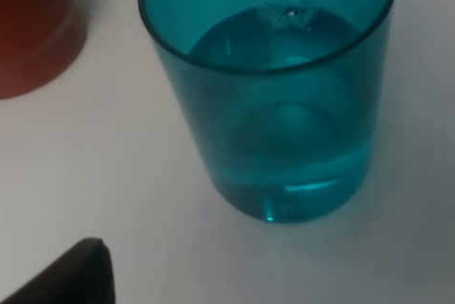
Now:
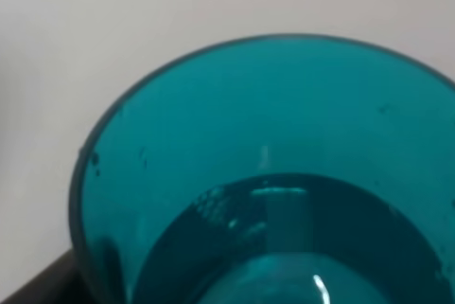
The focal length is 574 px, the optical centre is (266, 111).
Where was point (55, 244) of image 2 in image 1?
[144, 42]
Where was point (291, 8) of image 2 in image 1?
out of view
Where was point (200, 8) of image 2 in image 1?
out of view
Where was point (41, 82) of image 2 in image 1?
out of view
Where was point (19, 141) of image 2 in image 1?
out of view
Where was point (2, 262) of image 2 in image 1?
[110, 49]
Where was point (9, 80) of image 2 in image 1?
out of view
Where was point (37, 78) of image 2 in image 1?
out of view
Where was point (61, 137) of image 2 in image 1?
out of view
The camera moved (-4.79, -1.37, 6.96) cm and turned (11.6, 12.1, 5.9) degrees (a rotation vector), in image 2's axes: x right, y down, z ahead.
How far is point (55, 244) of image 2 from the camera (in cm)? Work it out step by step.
Match in image 1: (144, 42)
Lens distortion: small
With the camera's turn undone = (144, 42) rotated by (-11.6, -12.1, -5.9) degrees = (8, 179)
Disparity in y = 179 − 244 = -65 px
Pixels from centre = 179 − 111 = 68 px
Depth = (focal length × move down − pixels from centre × move ahead) ÷ disparity = (574 × (-1.37) − 68 × 6.96) ÷ (-65) = (-786.38 − 473.28) ÷ (-65) = -1259.66 ÷ (-65) = 19.4 cm
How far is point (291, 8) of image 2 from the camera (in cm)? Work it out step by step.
Match in image 1: out of view, so can't triangulate
Estimated depth ≈ 28.9 cm
